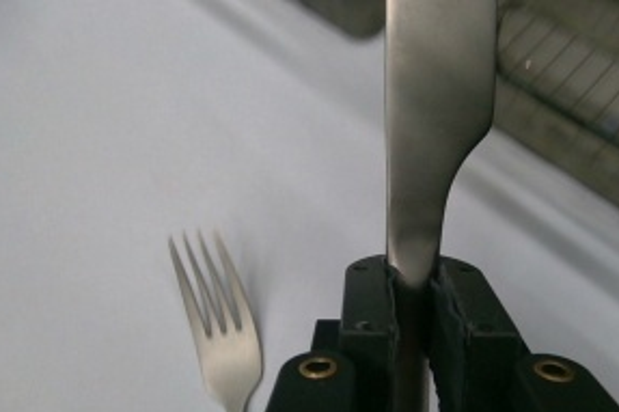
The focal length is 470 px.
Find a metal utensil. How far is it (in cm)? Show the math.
Pixel: (227, 341)
Edge pixels: (199, 237), (244, 410)
Span in pixels = sqrt((244 - 199)**2 + (410 - 237)**2) = 179 px
Actual span ~ 7.2 cm
Depth = focal length * actual span / span in pixels = 470 * 7.2 / 179 = 18.9 cm
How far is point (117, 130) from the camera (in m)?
0.218
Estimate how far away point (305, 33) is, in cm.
22.5
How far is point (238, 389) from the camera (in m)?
0.169
